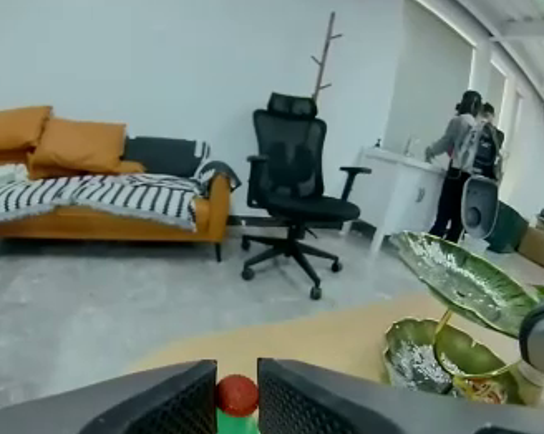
lens-to-point at column 146, row 305 distance: 3.2ft.
measured depth of the point at column 335, row 416: 0.2ft.
more distant: the point at column 214, row 62 or the point at column 224, row 194: The point at column 214, row 62.
the point at column 174, row 149 depth value: 5.5ft.
camera distance difference the point at column 241, row 58 vs the point at column 269, row 252: 0.9ft.
distance the point at column 335, row 416 to the point at column 146, row 305: 3.7ft.
measured distance the point at column 174, row 149 to the point at column 241, row 58: 2.8ft.
